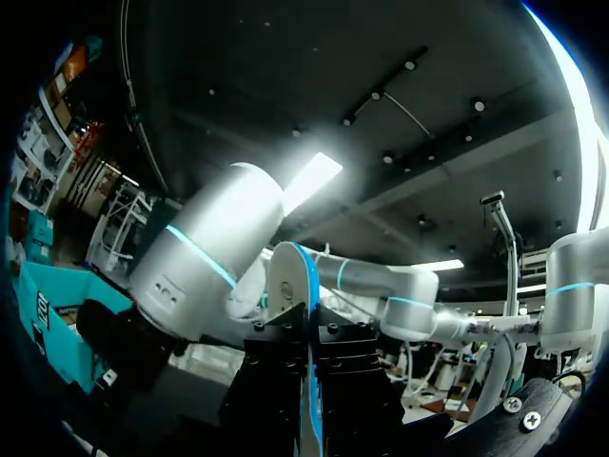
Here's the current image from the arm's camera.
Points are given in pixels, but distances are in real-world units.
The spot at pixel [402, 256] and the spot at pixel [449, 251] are 1.05 metres apart.
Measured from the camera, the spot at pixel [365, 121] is 1.73 metres away.
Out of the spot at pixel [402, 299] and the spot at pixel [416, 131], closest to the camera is the spot at pixel [402, 299].
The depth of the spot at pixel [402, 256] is 3.95 metres.
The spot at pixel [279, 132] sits 2.17 metres from the camera.
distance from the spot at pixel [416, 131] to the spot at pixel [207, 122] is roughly 2.56 metres
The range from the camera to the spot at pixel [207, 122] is 2.17 metres.
